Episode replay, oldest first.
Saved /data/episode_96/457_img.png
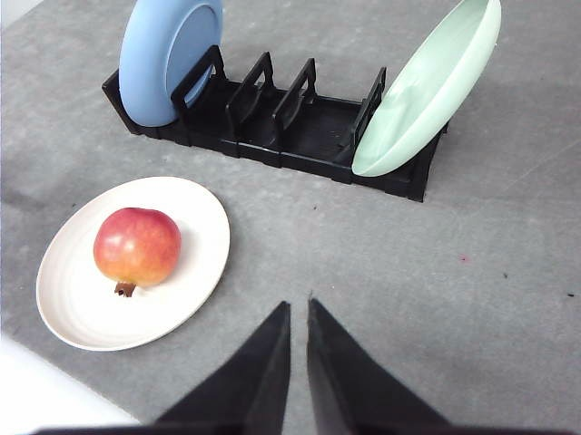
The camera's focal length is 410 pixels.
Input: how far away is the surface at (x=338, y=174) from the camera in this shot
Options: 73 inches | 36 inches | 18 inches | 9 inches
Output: 18 inches
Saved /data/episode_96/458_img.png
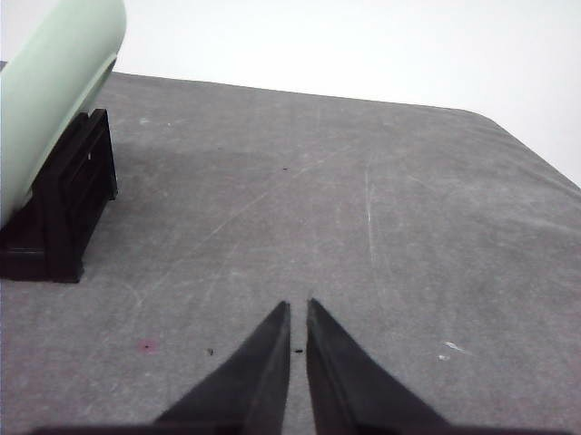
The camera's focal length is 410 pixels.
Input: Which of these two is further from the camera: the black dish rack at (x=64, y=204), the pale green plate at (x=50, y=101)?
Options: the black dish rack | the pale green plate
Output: the black dish rack
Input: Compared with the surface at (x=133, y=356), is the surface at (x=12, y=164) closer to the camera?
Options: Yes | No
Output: Yes
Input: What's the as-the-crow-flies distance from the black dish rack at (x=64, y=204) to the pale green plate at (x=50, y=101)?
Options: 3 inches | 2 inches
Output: 3 inches
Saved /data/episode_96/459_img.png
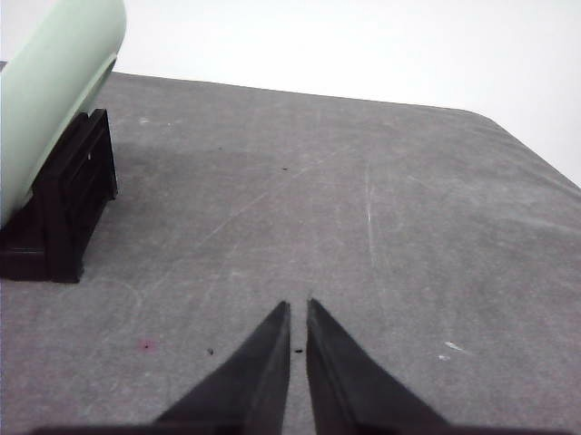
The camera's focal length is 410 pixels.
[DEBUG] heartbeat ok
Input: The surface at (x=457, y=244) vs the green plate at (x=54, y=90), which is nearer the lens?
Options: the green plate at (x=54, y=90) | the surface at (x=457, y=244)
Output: the green plate at (x=54, y=90)
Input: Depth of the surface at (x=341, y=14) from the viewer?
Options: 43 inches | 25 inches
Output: 25 inches
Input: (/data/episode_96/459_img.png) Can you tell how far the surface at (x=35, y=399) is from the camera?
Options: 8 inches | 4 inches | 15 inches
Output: 8 inches
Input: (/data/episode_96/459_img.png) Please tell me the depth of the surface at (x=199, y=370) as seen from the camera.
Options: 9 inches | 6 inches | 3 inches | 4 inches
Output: 9 inches
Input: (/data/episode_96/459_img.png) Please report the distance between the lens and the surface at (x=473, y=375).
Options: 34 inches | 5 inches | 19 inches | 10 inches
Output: 10 inches
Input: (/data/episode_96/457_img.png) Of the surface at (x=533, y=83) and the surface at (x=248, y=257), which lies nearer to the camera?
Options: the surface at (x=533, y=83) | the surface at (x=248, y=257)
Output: the surface at (x=248, y=257)
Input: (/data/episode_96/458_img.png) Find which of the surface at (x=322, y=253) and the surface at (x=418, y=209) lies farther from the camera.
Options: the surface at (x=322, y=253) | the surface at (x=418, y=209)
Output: the surface at (x=418, y=209)
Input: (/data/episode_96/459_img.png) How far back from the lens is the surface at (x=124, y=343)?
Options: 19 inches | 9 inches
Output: 9 inches
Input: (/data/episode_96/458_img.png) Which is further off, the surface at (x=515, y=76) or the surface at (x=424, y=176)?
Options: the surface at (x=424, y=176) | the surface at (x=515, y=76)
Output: the surface at (x=515, y=76)
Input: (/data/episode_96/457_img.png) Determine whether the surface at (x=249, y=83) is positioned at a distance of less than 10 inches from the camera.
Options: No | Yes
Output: No
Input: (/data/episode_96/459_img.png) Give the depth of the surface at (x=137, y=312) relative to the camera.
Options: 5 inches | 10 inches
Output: 10 inches
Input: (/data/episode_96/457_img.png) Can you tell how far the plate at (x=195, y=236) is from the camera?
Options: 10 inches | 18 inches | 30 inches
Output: 18 inches
